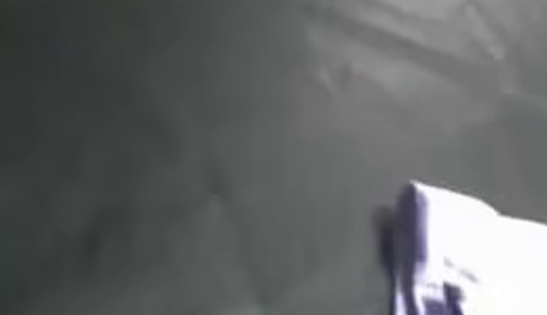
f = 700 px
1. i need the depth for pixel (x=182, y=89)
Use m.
Around 0.307 m.
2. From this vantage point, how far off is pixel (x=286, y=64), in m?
0.341 m, roughly.
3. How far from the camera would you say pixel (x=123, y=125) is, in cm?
28.4 cm.
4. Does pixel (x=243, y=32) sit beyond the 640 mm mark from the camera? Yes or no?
No.
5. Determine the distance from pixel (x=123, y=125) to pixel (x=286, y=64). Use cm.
roughly 9.0 cm
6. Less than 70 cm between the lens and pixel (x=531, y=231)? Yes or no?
Yes.
